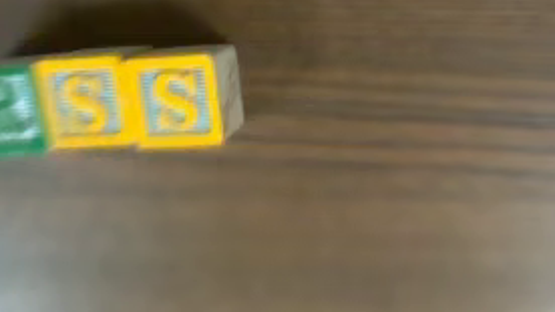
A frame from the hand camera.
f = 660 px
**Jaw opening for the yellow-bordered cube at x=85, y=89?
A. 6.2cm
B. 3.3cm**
B

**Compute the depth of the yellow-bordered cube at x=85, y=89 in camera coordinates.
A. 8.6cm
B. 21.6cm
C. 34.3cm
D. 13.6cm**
B

